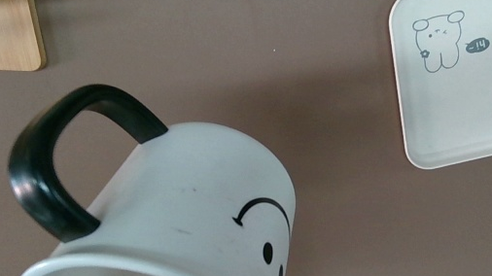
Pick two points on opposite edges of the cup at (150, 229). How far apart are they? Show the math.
Physical size ~ 9.4 cm
Opposite edges: (39, 223), (289, 238)
Size in the image = sqrt((289 - 39)**2 + (238 - 223)**2) = 250 px
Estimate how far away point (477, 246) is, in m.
0.551
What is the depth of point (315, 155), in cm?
48.1
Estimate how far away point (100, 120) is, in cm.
45.0
